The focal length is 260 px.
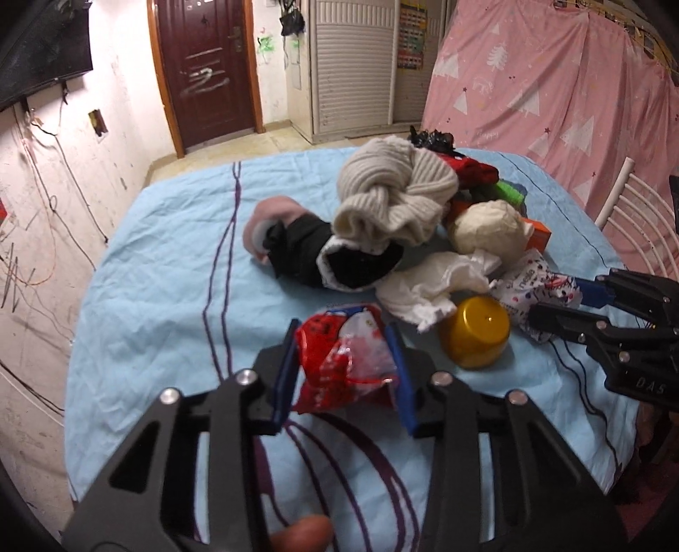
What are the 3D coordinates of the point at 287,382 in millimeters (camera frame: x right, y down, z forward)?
(-19, 39, 81)

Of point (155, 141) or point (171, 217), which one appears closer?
point (171, 217)

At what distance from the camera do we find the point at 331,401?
3.66 inches

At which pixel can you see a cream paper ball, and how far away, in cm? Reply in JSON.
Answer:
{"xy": [487, 231], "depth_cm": 13.2}

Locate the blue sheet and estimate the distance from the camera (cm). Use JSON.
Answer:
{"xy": [161, 306], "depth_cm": 14.6}

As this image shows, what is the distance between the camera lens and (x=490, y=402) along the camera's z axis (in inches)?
2.68

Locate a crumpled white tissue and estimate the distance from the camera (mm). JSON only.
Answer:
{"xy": [432, 289], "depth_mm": 130}

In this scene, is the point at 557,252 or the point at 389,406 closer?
the point at 389,406

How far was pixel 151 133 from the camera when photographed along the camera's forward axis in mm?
1685

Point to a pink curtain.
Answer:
(551, 93)

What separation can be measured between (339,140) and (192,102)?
4.716 ft

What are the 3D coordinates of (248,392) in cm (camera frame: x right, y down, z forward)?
(-2.9, 3.8, 6.9)

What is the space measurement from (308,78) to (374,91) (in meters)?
0.604

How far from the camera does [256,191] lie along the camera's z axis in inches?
9.09

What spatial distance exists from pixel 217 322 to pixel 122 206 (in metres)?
1.762

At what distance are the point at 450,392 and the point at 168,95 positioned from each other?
8.701 ft

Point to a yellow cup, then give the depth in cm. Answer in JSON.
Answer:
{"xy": [475, 335], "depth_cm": 11.7}

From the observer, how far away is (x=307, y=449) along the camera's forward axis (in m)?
0.100

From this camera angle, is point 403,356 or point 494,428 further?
point 403,356

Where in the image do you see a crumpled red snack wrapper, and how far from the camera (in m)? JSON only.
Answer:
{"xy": [346, 361], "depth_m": 0.094}

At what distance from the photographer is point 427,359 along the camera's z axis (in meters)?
0.089

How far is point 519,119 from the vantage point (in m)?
1.036

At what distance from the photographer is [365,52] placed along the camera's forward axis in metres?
1.536
